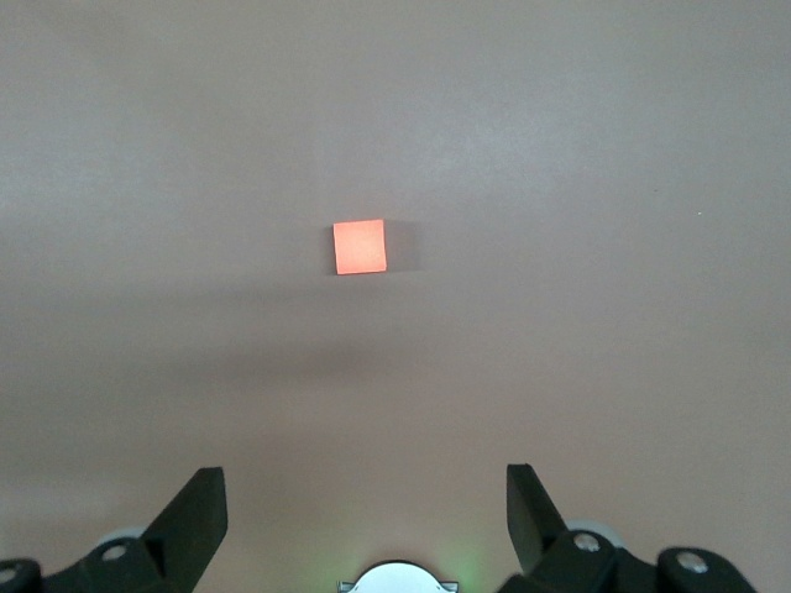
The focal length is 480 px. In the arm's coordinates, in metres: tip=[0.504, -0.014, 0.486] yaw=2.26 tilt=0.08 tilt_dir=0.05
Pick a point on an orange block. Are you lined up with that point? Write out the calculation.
Orange block: at (359, 237)
Spot straight below the gripper: (404, 276)
Offset right in the picture ≈ -0.052 m
Offset up in the picture ≈ 0.056 m
Picture right, in the arm's axes = (cos(yaw), sin(yaw)) = (cos(2.26), sin(2.26)) = (-0.636, 0.772)
Picture up, in the arm's axes = (-sin(yaw), cos(yaw)) = (-0.772, -0.636)
Move = offset right × picture right + offset up × picture up = -0.052 × (-0.636, 0.772) + 0.056 × (-0.772, -0.636) = (-0.010, -0.076) m
New position = tip + move = (0.504, -0.014) + (-0.010, -0.076) = (0.494, -0.090) m
Distance to move = √((-0.010)² + (-0.076)²) = 0.077 m
Lined up (within 0.02 m)? 0.077 ≥ 0.02, so no
